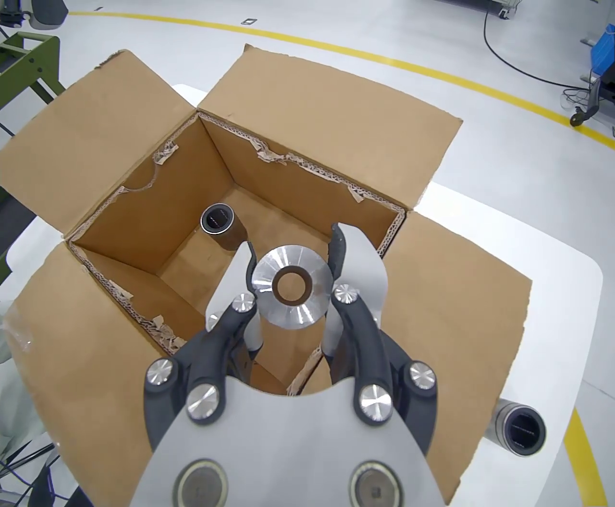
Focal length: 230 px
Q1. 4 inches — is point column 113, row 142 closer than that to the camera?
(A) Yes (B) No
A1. (B) No

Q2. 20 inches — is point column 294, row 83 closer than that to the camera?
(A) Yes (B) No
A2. (A) Yes

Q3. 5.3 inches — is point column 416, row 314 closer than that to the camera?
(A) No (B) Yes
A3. (A) No

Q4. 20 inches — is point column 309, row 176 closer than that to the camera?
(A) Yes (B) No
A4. (A) Yes

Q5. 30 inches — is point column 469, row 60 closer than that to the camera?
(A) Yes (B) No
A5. (B) No

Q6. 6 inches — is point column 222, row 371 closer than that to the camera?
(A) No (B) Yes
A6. (B) Yes

